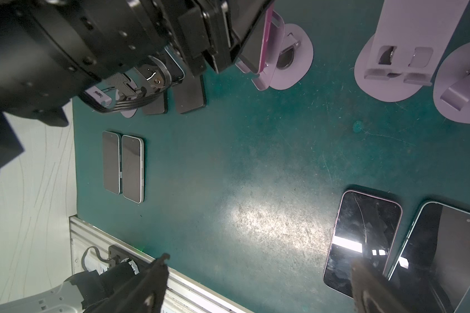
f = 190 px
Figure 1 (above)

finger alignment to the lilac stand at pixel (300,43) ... Right by 0.06 m, up by 0.11 m
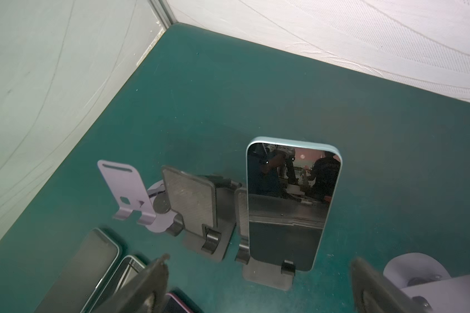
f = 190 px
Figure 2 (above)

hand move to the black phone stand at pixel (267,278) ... Right by 0.01 m, down by 0.16 m, forward by 0.10 m
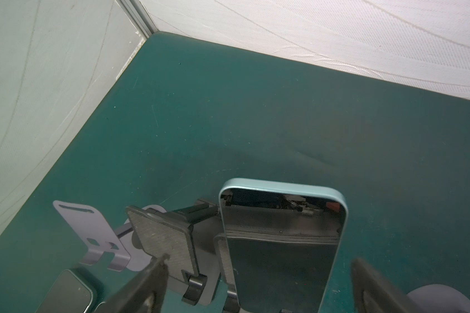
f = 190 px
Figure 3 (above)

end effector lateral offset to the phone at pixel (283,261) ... Right by 0.02 m
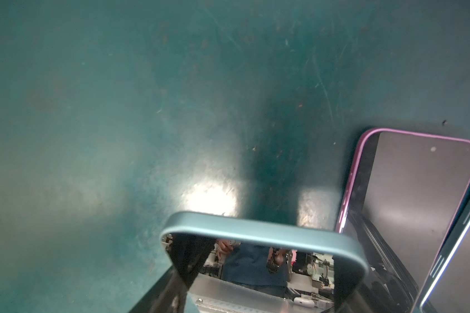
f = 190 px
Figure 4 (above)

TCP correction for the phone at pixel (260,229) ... Right by 0.00 m, up by 0.04 m
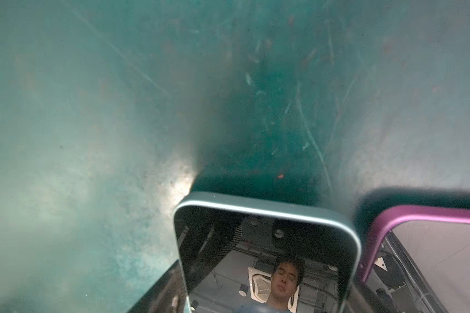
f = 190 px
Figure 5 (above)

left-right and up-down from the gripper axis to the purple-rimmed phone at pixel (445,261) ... Right by 0.08 m, up by 0.01 m
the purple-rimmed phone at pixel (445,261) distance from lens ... 0.08 m
